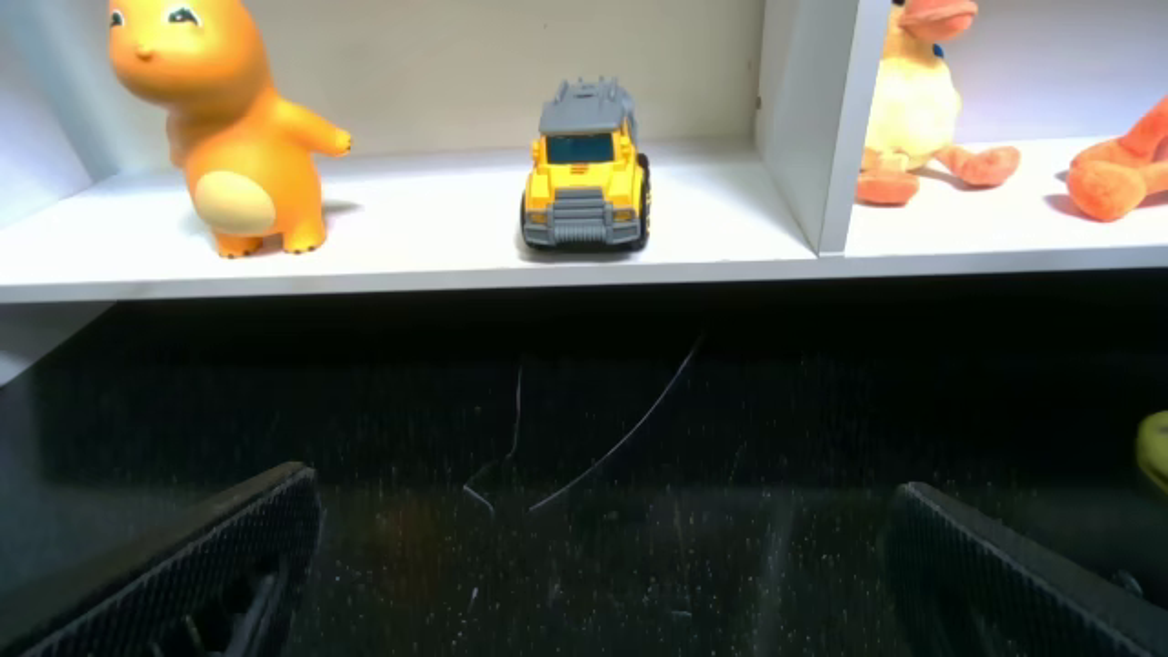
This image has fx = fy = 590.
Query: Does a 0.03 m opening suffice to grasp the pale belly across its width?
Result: no
